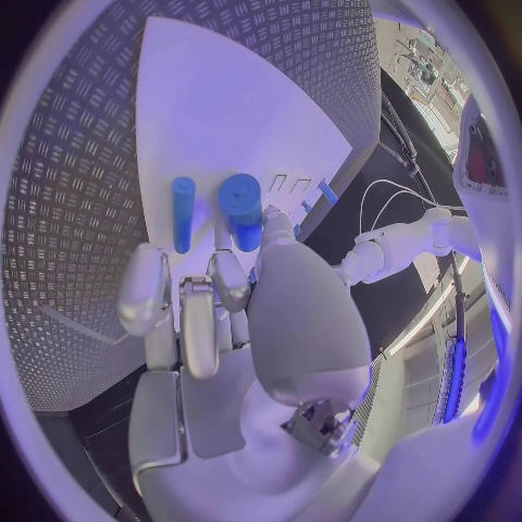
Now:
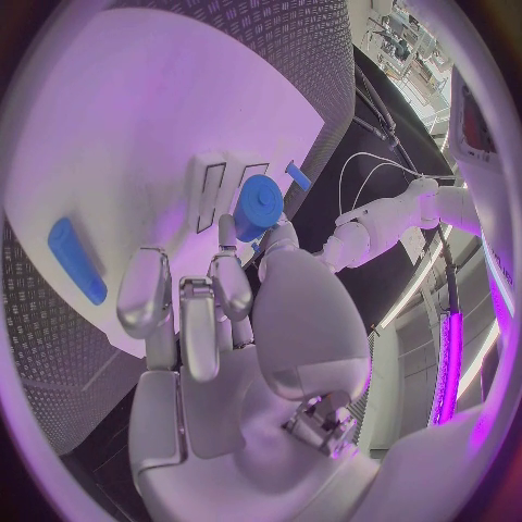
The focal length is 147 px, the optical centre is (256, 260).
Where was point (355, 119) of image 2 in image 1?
[379, 143]
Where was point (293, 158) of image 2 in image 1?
[324, 176]
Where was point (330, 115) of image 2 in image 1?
[355, 141]
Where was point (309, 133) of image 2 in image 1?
[339, 157]
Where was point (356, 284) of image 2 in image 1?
[369, 303]
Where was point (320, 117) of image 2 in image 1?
[347, 142]
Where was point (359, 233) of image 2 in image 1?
[375, 252]
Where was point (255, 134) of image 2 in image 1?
[303, 156]
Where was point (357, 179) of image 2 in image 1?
[377, 203]
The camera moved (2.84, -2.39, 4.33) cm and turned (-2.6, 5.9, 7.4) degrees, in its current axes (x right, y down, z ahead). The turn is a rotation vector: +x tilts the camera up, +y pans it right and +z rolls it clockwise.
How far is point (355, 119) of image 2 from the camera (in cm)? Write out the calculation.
Match in image 1: (379, 143)
Lens distortion: too large to triangulate
Depth ≈ 44.6 cm
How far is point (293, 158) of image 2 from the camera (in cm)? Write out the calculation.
Match in image 1: (324, 176)
Lens distortion: too large to triangulate
Depth ≈ 22.0 cm
